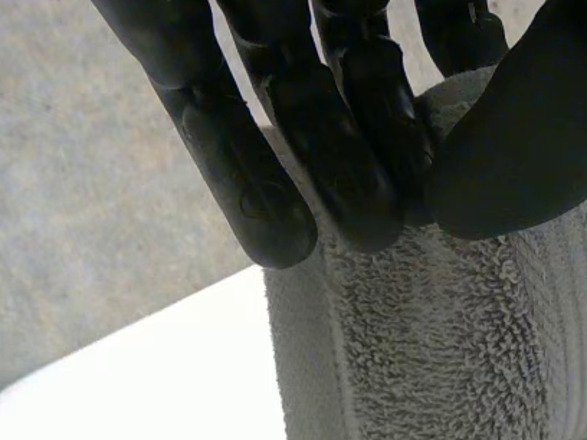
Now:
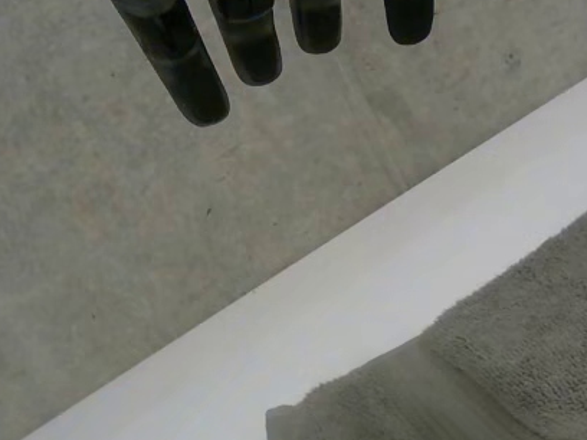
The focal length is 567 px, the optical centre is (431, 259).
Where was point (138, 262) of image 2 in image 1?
[190, 198]
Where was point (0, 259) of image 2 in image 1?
[56, 177]
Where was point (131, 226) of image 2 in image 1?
[187, 161]
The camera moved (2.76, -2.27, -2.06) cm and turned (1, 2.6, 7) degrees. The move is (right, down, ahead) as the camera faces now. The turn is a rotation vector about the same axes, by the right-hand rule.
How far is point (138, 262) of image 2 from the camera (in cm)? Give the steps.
Match in image 1: (190, 198)
Lens distortion: small
Corrected for the turn = (190, 198) rotated by (-1, -2.6, -7) degrees = (154, 239)
Disparity in y = 239 - 262 = -23 px
Pixels from centre = 239 - 259 = -20 px
Depth = (focal length · move down - pixels from centre · move ahead) / disparity = (567 · (-2.27) - (-20) · (-2.06)) / (-23) = (-1287.09 - 41.2) / (-23) = -1328.29 / (-23) = 57.8 cm
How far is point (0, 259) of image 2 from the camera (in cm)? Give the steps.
Match in image 1: (56, 177)
Lens distortion: small
Corrected for the turn = (56, 177) rotated by (-1, -2.6, -7) degrees = (12, 234)
Disparity in y = 234 - 259 = -25 px
Pixels from centre = 234 - 259 = -25 px
Depth = (focal length · move down - pixels from centre · move ahead) / disparity = (567 · (-2.27) - (-25) · (-2.06)) / (-25) = (-1287.09 - 51.5) / (-25) = -1338.59 / (-25) = 53.5 cm
